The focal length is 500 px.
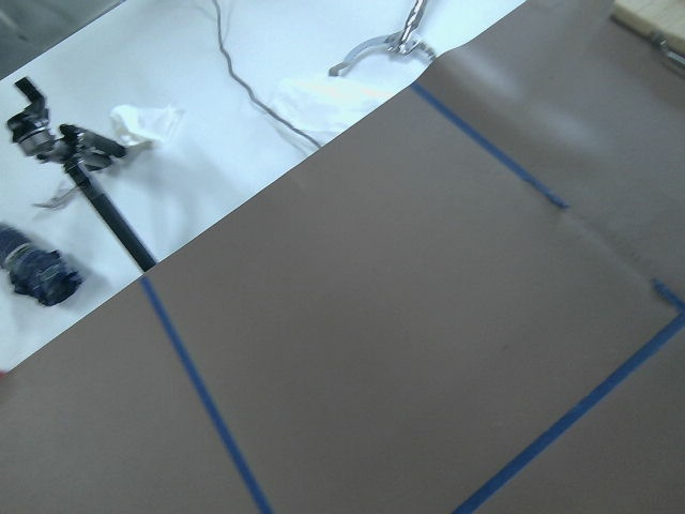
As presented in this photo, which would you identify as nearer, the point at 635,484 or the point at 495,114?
the point at 635,484

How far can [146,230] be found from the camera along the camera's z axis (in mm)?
726

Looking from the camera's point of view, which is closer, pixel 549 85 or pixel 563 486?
pixel 563 486

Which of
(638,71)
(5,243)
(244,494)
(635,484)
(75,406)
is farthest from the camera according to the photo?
(5,243)

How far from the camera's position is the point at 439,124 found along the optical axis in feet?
1.938

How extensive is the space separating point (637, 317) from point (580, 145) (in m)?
0.199

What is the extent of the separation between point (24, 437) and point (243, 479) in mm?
247

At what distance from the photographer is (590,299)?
1.537 feet

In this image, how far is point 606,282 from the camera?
1.551 ft

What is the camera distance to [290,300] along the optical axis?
52.6cm

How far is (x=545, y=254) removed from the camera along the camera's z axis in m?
0.496

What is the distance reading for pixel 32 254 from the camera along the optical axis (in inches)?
27.47

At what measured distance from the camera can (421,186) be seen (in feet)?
1.828

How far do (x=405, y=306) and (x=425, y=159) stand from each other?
182mm

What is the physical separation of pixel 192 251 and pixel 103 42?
60.8 cm

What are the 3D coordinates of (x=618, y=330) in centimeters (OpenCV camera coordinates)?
(25.0, 6.4, 45.2)

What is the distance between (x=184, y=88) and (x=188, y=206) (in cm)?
24.1

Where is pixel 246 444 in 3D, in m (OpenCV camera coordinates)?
(-0.091, 0.174, 0.469)

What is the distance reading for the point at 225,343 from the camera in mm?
518

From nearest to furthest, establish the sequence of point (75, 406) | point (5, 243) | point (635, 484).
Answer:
point (635, 484) < point (75, 406) < point (5, 243)

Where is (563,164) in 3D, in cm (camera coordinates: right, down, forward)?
(23.7, -10.3, 53.6)

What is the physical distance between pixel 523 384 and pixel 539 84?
14.06 inches

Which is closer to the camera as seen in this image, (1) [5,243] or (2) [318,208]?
(2) [318,208]
